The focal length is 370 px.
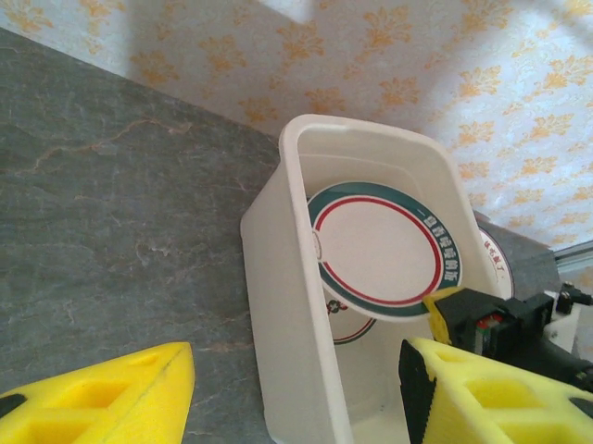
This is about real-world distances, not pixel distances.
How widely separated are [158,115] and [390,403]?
0.48 m

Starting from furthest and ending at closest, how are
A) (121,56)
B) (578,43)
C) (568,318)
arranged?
(121,56)
(578,43)
(568,318)

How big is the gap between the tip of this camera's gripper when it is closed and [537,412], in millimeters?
52

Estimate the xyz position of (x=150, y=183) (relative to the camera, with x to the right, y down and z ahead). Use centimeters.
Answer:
(-16.9, -4.7, 43.4)

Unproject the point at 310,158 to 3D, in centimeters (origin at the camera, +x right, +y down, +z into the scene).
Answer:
(2.0, -6.9, 39.4)

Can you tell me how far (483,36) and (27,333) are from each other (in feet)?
1.78

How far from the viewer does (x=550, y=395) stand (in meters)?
0.06

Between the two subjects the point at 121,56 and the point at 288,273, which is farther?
the point at 121,56

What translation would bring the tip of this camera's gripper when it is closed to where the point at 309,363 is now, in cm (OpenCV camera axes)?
(1.3, 8.1, 20.3)

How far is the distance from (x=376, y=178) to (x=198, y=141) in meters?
0.24

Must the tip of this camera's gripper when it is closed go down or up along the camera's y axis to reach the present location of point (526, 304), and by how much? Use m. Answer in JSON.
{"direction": "down", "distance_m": 0.028}

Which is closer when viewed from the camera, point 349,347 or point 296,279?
point 296,279

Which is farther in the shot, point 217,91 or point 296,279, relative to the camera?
point 217,91

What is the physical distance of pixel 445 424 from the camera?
0.214 feet

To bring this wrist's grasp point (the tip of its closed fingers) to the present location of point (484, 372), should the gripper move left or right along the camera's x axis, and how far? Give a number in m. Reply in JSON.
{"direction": "right", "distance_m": 0.036}

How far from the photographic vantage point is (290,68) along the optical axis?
44.4 centimetres

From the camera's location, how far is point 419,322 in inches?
17.65

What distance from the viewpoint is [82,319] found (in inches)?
13.82

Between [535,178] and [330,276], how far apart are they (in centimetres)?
46.9

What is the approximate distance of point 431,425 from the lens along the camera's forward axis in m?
0.07

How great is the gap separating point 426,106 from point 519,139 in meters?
0.16

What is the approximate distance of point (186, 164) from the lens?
18.33 inches

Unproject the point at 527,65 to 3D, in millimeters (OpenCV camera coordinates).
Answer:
(270, -181, 414)

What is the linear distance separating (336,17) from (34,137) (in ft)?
1.15

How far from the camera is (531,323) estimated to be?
0.27 m

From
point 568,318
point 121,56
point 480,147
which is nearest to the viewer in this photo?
point 568,318

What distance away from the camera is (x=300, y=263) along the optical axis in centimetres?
28.5
